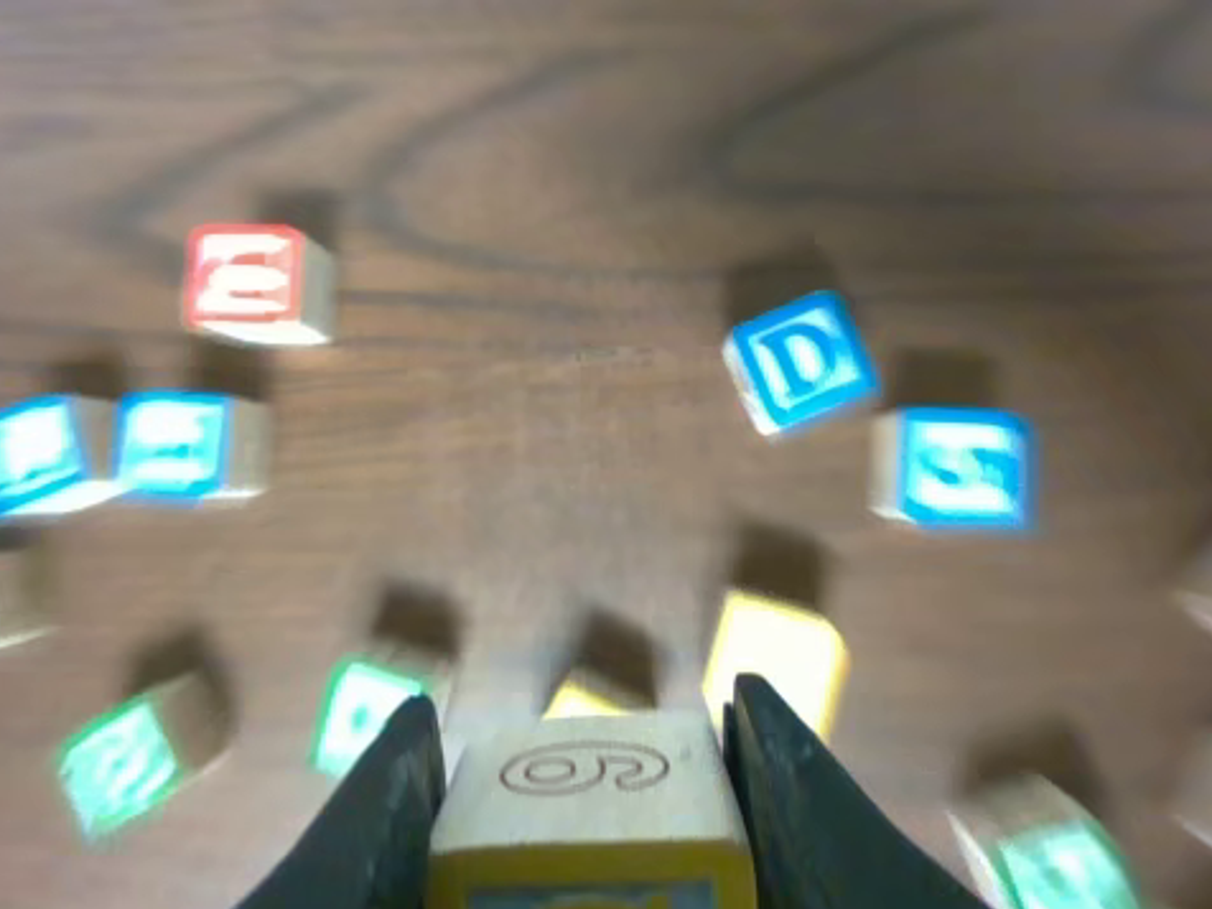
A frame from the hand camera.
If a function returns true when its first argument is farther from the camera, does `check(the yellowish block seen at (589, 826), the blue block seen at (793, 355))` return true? No
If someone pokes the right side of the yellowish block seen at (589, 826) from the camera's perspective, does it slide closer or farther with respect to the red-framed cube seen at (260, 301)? Closer
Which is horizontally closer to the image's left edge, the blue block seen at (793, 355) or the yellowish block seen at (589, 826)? The yellowish block
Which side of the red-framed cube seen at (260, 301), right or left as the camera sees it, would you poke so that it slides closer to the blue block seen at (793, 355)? Left
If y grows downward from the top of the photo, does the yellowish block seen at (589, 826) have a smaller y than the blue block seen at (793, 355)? No
